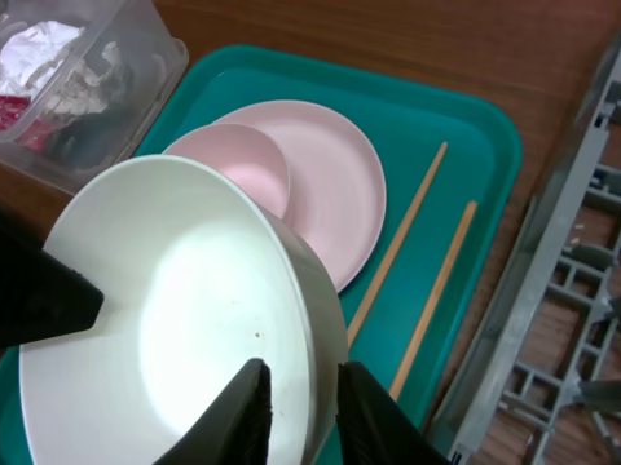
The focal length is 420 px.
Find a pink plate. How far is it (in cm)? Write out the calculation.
Location: (337, 173)
Edge pixels: (290, 197), (369, 142)
Size in the image = √((369 − 290)² + (197 − 142)²) = 96 px
Actual size ≈ 7.5 cm
Distance from the camera = focal length × actual size ÷ size in the image = 420 × 7.5 ÷ 96 = 32.8 cm
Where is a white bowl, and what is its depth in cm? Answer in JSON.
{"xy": [212, 282], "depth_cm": 16.3}
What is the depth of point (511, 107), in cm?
32.5
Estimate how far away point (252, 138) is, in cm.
32.9
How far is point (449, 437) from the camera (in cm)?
18.4
